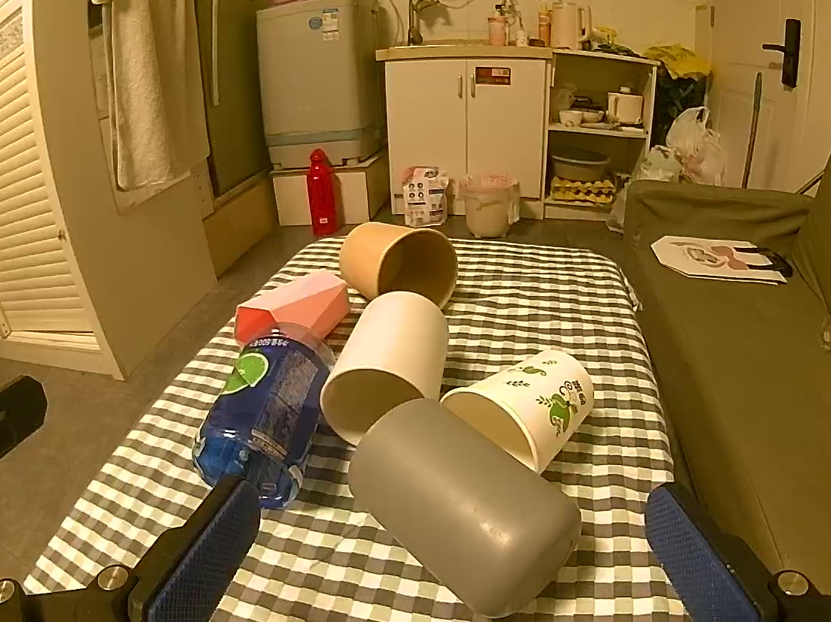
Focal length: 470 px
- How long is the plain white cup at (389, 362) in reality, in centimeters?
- 11.3 cm.
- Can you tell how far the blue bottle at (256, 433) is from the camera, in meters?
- 0.224 m.
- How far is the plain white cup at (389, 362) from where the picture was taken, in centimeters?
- 26.7 cm.
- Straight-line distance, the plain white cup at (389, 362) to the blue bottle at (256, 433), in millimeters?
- 87 mm.
